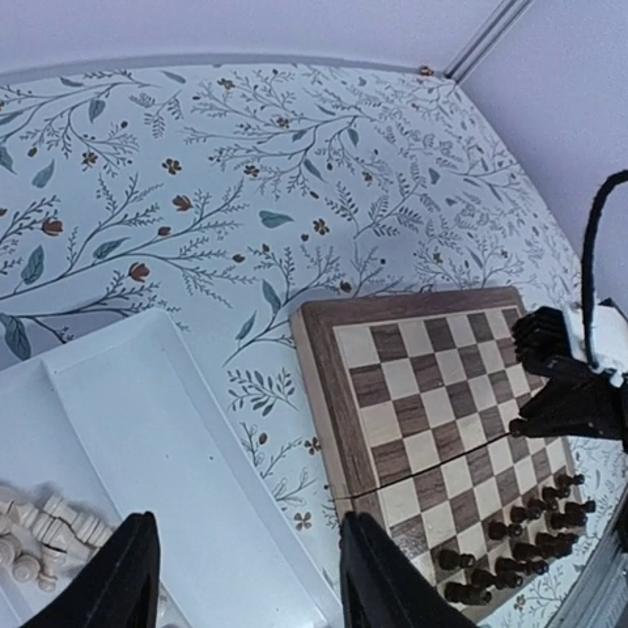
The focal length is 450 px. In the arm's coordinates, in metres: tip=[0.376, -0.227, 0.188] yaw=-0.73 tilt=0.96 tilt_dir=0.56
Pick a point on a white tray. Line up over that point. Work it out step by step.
White tray: pixel (111, 419)
Going straight down, the gripper lands at: (143, 517)
Error right in the image ≈ -0.023 m
Error up in the image ≈ 0.060 m
Image right, in the arm's axes = (cos(yaw), sin(yaw)) = (cos(-0.73), sin(-0.73)) = (0.745, -0.667)
Image up, in the arm's axes = (-sin(yaw), cos(yaw)) = (0.667, 0.745)
Move = error right × image right + error up × image up = -0.023 × (0.745, -0.667) + 0.060 × (0.667, 0.745) = (0.023, 0.060) m
Target = tip + move = (0.376, -0.227) + (0.023, 0.060) = (0.399, -0.167) m
Distance to move = √(0.023² + 0.060²) = 0.064 m
Lined up before the move (within 0.02 m)? 0.064 ≥ 0.02, so no
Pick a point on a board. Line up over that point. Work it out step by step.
Board: pixel (416, 382)
Going straight down, the gripper lands at: (143, 517)
Error right in the image ≈ 0.199 m
Error up in the image ≈ 0.098 m
Image right, in the arm's axes = (cos(yaw), sin(yaw)) = (cos(-0.73), sin(-0.73)) = (0.745, -0.667)
Image up, in the arm's axes = (-sin(yaw), cos(yaw)) = (0.667, 0.745)
Move = error right × image right + error up × image up = 0.199 × (0.745, -0.667) + 0.098 × (0.667, 0.745) = (0.214, -0.060) m
Target = tip + move = (0.376, -0.227) + (0.214, -0.060) = (0.590, -0.287) m
Distance to move = √(0.214² + (-0.060)²) = 0.222 m
Lined up before the move (within 0.02 m)? 0.222 ≥ 0.02, so no
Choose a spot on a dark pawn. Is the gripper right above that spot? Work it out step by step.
Dark pawn: pixel (459, 594)
Going straight down, the gripper lands at: (143, 517)
Error right in the image ≈ 0.215 m
Error up in the image ≈ -0.069 m
Image right, in the arm's axes = (cos(yaw), sin(yaw)) = (cos(-0.73), sin(-0.73)) = (0.745, -0.667)
Image up, in the arm's axes = (-sin(yaw), cos(yaw)) = (0.667, 0.745)
Move = error right × image right + error up × image up = 0.215 × (0.745, -0.667) + (-0.069) × (0.667, 0.745) = (0.114, -0.195) m
Target = tip + move = (0.376, -0.227) + (0.114, -0.195) = (0.490, -0.422) m
Distance to move = √(0.114² + (-0.195)²) = 0.226 m
Lined up (within 0.02 m)? 0.226 ≥ 0.02, so no
